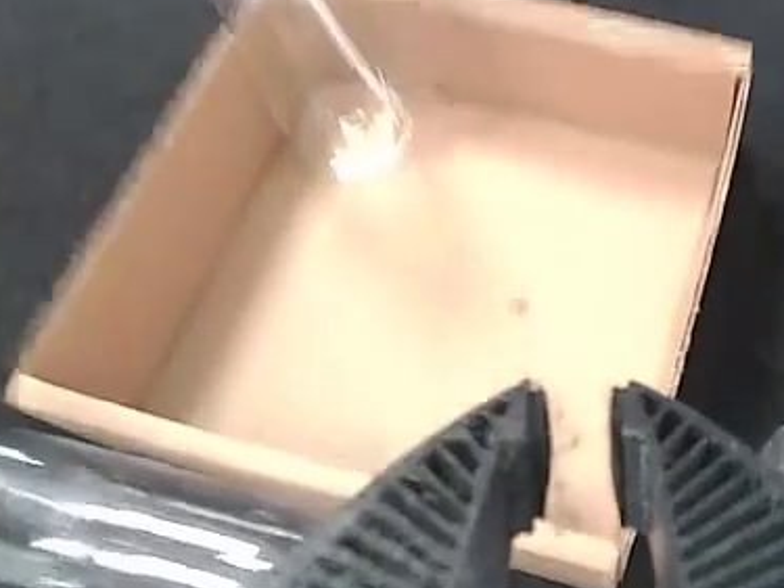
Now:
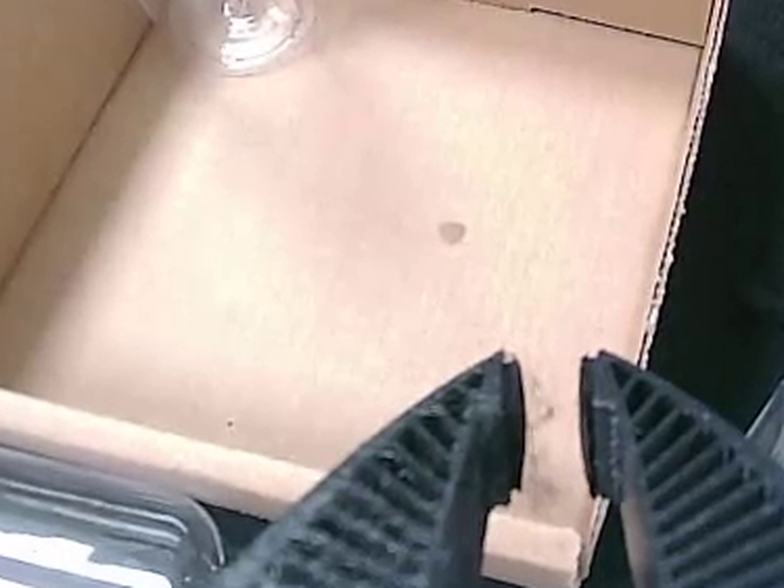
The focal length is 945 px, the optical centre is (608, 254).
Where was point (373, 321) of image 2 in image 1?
[455, 376]
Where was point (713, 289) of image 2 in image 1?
[727, 355]
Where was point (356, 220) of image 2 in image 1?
[443, 295]
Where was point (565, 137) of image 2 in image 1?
[609, 229]
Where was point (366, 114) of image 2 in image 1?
[452, 209]
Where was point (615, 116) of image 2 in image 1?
[650, 212]
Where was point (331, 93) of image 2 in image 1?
[424, 192]
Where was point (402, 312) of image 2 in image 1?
[478, 370]
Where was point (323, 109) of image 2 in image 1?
[417, 205]
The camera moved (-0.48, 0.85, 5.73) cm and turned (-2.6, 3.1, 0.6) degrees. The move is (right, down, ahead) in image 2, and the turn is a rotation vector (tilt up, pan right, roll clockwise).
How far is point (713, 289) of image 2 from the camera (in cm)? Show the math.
Match in image 1: (727, 355)
Lens distortion: small
Corrected for the turn = (727, 355) rotated by (2.6, -3.1, -0.6) degrees = (676, 310)
Parallax in x = 676 - 713 = -37 px
Pixels from centre = 676 - 608 = 68 px
Depth = (focal length × move right - pixels from centre × move ahead) / parallax = (945 × (-0.48) - 68 × 5.73) / (-37) = (-453.6 - 389.64) / (-37) = -843.24 / (-37) = 22.8 cm
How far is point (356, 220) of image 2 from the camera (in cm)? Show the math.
Match in image 1: (443, 295)
Lens distortion: small
Corrected for the turn = (443, 295) rotated by (2.6, -3.1, -0.6) degrees = (390, 254)
Parallax in x = 390 - 356 = 34 px
Pixels from centre = 390 - 608 = -218 px
Depth = (focal length × move right - pixels from centre × move ahead) / parallax = (945 × (-0.48) - (-218) × 5.73) / 34 = (-453.6 - (-1249.14)) / 34 = 795.54 / 34 = 23.4 cm
